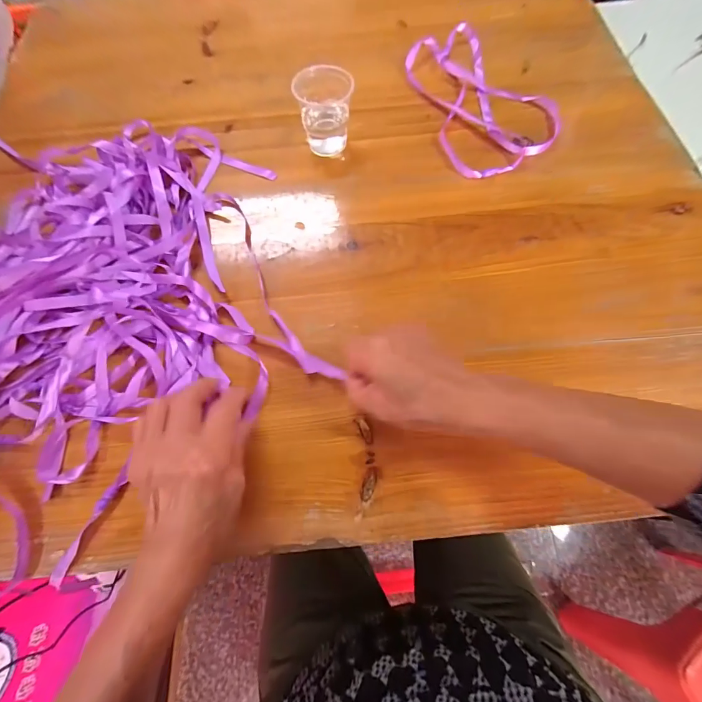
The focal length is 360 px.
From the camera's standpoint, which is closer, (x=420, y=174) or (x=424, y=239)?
(x=424, y=239)

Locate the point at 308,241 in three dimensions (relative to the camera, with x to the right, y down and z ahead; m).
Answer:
(-0.045, -0.115, 0.375)

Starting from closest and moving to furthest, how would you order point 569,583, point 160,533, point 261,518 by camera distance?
point 160,533
point 261,518
point 569,583

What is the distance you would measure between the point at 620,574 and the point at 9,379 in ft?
4.155

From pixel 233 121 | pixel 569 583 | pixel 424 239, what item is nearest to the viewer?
pixel 424 239

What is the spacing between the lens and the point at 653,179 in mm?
388

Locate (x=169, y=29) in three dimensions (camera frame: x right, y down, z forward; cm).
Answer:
(-26.8, -47.5, 52.6)

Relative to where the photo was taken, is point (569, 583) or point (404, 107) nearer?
point (404, 107)

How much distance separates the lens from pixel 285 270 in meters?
0.361

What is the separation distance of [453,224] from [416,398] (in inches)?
8.80

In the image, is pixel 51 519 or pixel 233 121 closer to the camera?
pixel 51 519

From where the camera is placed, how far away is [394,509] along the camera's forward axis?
0.936ft

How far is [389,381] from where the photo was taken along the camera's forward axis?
24.0cm

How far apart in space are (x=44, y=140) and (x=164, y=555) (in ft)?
1.717

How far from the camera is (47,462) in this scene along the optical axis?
11.66 inches

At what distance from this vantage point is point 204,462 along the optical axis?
9.07 inches

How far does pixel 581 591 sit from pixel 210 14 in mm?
1397

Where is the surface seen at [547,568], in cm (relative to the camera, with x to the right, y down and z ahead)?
(49.6, 54.9, 90.0)

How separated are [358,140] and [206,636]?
1.116 metres

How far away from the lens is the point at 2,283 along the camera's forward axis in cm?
32.2

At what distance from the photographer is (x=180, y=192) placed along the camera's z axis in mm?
391

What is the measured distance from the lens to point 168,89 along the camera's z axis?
48.7 centimetres
